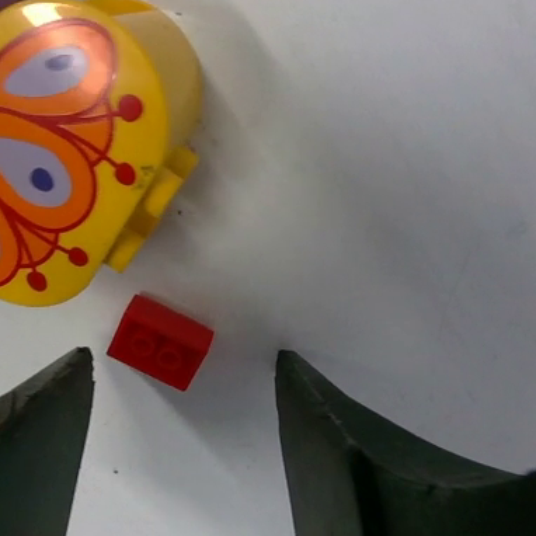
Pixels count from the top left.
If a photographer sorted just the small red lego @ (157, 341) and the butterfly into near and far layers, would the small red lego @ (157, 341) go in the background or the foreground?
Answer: the background
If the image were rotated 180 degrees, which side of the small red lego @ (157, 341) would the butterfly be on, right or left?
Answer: right
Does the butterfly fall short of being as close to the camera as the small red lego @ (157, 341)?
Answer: no
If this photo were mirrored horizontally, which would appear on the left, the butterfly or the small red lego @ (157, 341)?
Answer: the small red lego
